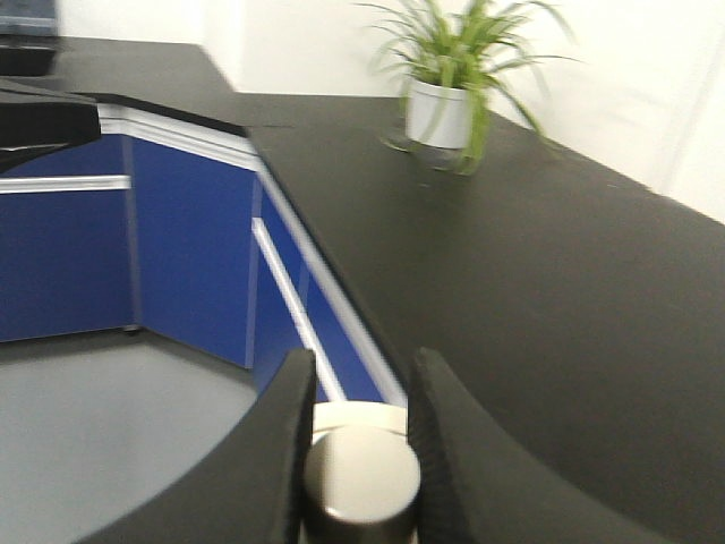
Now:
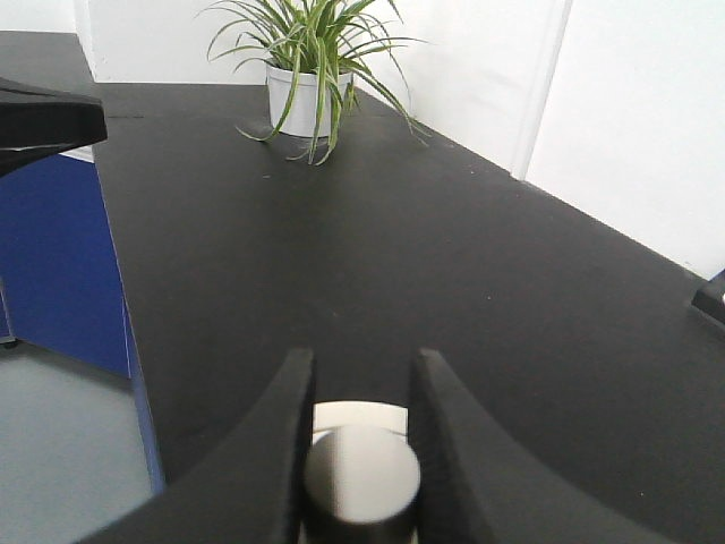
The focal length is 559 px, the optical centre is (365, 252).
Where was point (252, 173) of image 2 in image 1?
[412, 182]
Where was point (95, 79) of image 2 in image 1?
[237, 89]
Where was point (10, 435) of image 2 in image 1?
[142, 417]
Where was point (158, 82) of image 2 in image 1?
[289, 91]
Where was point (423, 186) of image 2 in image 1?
[573, 199]
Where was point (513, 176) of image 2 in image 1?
[653, 191]
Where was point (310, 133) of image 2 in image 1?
[452, 144]
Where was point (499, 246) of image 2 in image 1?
[670, 261]
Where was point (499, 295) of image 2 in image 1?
[689, 308]
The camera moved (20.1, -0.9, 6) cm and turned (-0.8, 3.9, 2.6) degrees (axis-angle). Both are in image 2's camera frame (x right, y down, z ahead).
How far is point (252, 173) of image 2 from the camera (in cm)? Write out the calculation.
Match in image 1: (412, 182)
Lens distortion: small
Without the rotation = (412, 182) rotated by (0.8, -3.9, -2.6) degrees = (371, 173)
Parallax in x = 371 - 252 = 119 px
Pixels from centre = 371 - 365 = 6 px
Depth = (focal length × move right - pixels from centre × move ahead) / parallax = (559 × 20.1 - 6 × 6) / 119 = (11235.9 - 36) / 119 = 11199.9 / 119 = 94.1 cm
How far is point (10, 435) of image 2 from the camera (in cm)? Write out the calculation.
Match in image 1: (142, 417)
Lens distortion: small
Without the rotation = (142, 417) rotated by (0.8, -3.9, -2.6) degrees = (106, 424)
Parallax in x = 106 - 10 = 96 px
Pixels from centre = 106 - 365 = -259 px
Depth = (focal length × move right - pixels from centre × move ahead) / parallax = (559 × 20.1 - (-259) × 6) / 96 = (11235.9 - (-1554)) / 96 = 12789.9 / 96 = 133.2 cm
